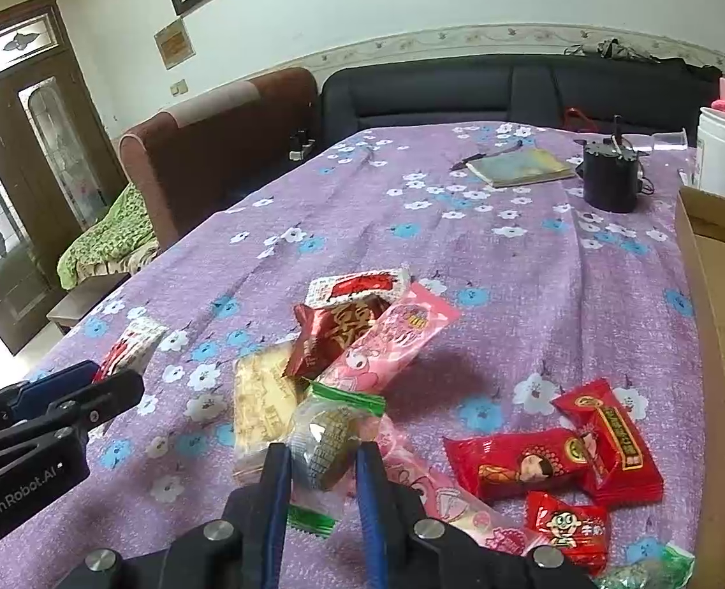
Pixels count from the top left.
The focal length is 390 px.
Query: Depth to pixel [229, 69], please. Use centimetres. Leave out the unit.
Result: 192.8
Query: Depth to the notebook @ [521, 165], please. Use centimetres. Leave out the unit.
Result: 41.5
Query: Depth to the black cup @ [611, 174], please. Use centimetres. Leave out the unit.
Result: 29.7
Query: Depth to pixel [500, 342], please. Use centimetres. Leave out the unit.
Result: 21.0
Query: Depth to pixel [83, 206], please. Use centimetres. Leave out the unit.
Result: 258.9
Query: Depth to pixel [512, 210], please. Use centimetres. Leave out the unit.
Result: 33.8
